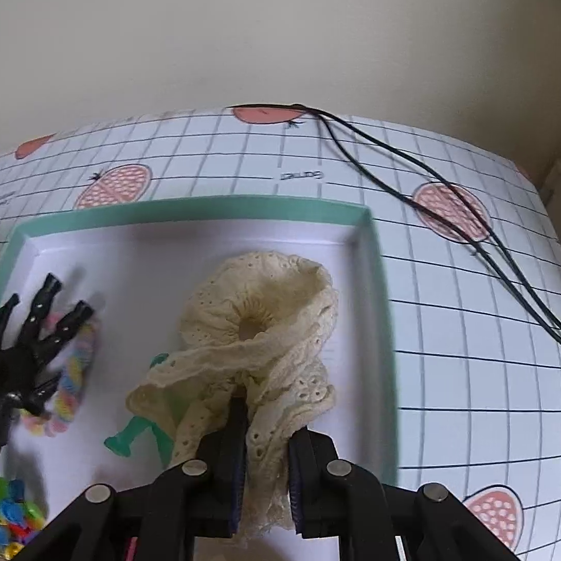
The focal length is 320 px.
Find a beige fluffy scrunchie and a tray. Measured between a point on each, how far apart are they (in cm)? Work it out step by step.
Beige fluffy scrunchie: pixel (277, 297), depth: about 12.4 cm
Tray: pixel (134, 260), depth: about 17.7 cm
Offset across the image: about 8.7 cm
Depth offset = 17.7 - 12.4 = 5.3 cm
Distance = sqrt(offset across the image^2 + depth offset^2) = sqrt(8.7^2 + 5.3^2) = 10.2 cm
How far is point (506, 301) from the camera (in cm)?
15.9
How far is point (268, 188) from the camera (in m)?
0.201
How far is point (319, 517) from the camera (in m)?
0.064
